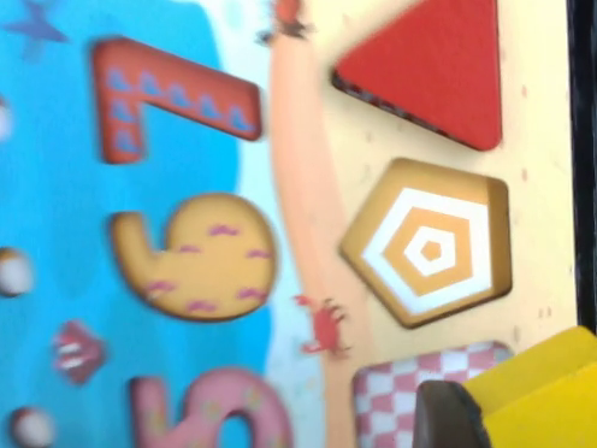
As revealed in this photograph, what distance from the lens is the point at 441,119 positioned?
0.469ft

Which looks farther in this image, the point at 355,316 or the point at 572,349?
the point at 355,316

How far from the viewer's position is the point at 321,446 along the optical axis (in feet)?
0.524

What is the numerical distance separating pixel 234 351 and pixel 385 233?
0.140 ft

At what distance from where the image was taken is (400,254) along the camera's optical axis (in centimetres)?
15.2

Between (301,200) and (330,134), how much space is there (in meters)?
0.015

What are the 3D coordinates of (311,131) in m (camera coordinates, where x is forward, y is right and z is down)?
(0.152, 0.003, -0.019)

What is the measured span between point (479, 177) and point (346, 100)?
0.102ft

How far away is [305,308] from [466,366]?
0.118 ft

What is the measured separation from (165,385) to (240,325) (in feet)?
0.076

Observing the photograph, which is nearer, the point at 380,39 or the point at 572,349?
the point at 572,349

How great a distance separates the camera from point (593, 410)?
0.333 ft

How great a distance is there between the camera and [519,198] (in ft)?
0.481

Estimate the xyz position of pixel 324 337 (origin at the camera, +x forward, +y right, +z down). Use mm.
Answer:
(157, 6, 25)

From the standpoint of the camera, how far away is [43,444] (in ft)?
0.567

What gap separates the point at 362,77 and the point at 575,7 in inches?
1.73

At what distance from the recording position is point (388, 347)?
6.09 inches

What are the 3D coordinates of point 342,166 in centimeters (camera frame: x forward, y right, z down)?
(15.2, 0.9, -1.2)

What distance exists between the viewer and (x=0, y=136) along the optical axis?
166 millimetres

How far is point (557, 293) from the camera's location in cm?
14.7
